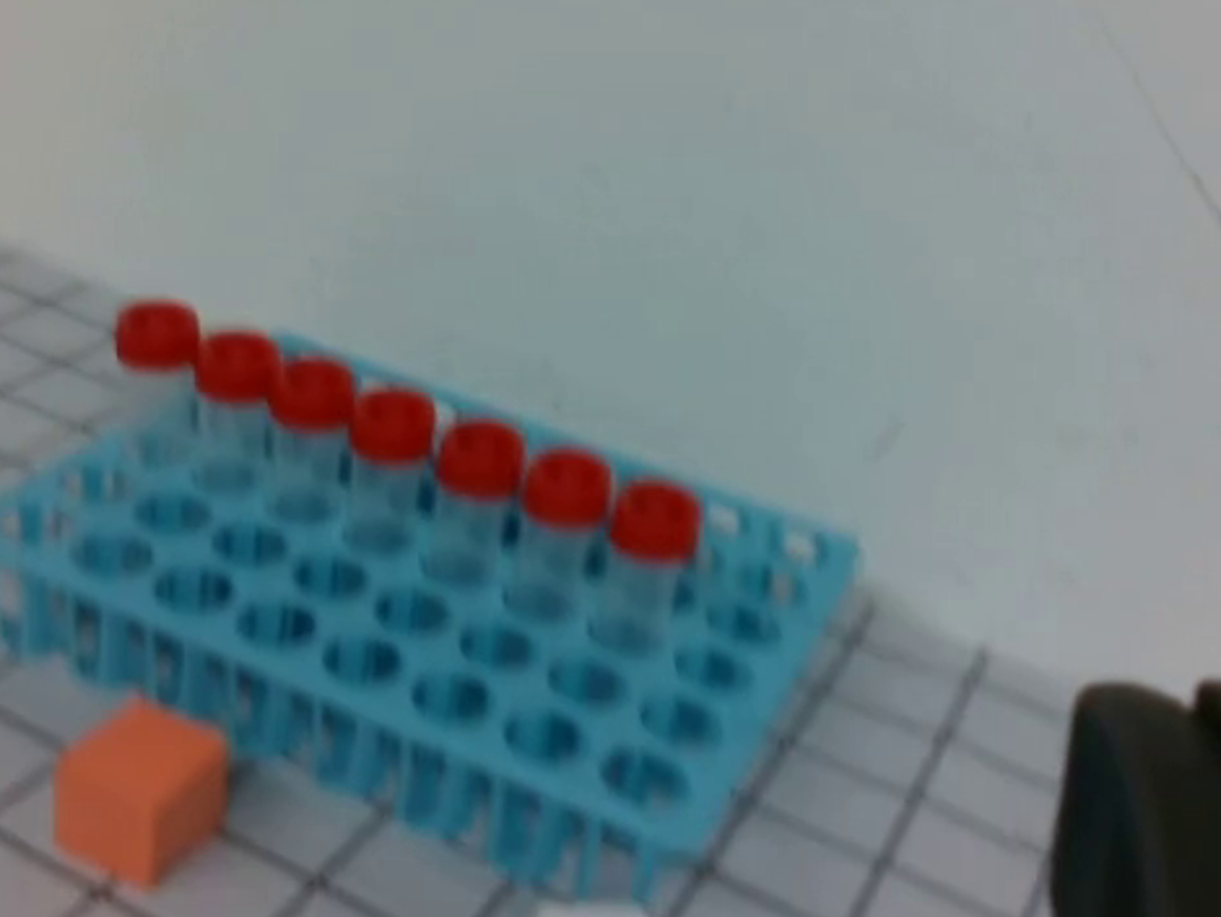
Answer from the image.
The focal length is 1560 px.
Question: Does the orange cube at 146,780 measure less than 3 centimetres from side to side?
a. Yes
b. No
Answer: b. No

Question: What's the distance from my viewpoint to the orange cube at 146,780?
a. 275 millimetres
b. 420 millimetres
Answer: b. 420 millimetres

